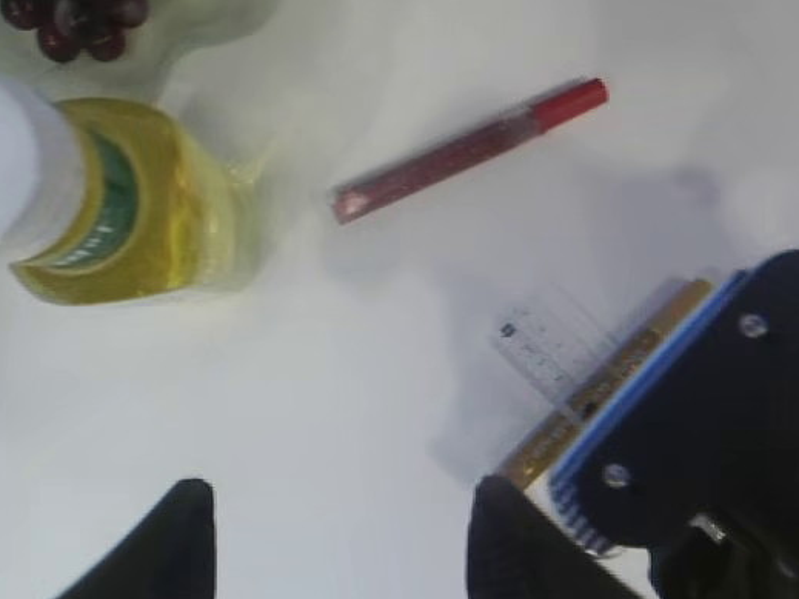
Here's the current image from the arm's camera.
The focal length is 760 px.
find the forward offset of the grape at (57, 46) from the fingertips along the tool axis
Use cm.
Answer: 24.8
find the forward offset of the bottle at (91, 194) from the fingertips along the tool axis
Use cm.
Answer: 7.3
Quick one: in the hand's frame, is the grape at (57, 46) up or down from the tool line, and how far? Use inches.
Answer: up 2.7
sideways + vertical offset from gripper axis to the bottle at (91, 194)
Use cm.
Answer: left 5.7, up 3.9
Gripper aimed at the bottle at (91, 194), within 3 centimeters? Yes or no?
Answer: No.
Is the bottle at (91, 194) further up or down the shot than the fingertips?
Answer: Up.
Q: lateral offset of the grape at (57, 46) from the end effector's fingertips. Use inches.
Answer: left 4.7
